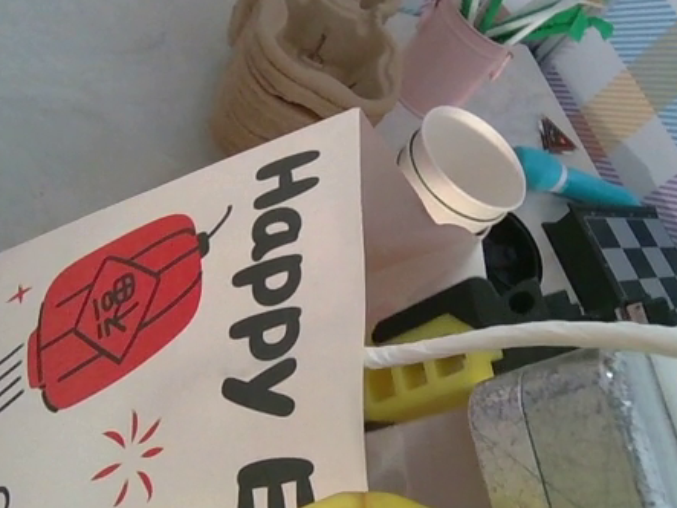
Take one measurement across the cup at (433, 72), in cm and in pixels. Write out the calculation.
Physical size ~ 11.1 cm
Endpoints: (403, 104), (476, 29)
Size in the image = sqrt((476 - 403)**2 + (104 - 29)**2) = 105 px
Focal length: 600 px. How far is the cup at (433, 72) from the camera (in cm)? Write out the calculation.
Depth = focal length * physical size / size in the image = 600 * 11.1 / 105 = 63.4 cm
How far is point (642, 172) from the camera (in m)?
0.846
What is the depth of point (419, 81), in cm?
63.2
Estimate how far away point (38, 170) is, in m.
0.404
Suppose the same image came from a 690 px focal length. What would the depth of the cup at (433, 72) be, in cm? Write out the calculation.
Depth = focal length * physical size / size in the image = 690 * 11.1 / 105 = 72.9 cm
